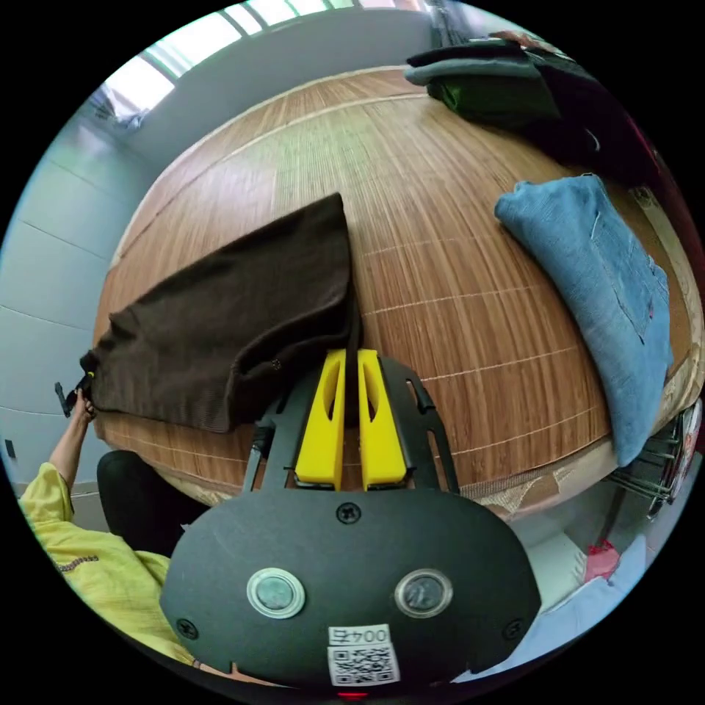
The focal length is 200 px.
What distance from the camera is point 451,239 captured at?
18.7cm

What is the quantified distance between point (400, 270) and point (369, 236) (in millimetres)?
60

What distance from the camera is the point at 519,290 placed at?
16.3 cm

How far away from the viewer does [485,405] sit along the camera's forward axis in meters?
0.16

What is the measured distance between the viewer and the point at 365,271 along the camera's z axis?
0.20 m

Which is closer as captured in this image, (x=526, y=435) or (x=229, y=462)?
(x=526, y=435)

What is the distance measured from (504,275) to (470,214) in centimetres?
8.9

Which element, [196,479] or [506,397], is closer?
[506,397]

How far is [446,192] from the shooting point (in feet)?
0.65

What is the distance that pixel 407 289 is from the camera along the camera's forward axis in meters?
0.19

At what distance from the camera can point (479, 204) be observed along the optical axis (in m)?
0.18

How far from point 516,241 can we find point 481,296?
9.9 cm

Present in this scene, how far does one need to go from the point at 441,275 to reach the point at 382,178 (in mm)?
179

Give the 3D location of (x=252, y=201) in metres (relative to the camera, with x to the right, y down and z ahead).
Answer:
(-0.176, -0.275, 0.277)

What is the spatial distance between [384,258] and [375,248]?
0.054 feet

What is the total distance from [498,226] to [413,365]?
0.20 meters

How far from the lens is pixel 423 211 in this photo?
0.20m

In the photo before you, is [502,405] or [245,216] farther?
[245,216]

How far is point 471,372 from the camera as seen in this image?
164mm

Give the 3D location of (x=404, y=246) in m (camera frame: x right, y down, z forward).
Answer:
(0.057, -0.118, 0.198)

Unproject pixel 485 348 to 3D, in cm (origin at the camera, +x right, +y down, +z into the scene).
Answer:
(12.2, -0.8, 16.4)
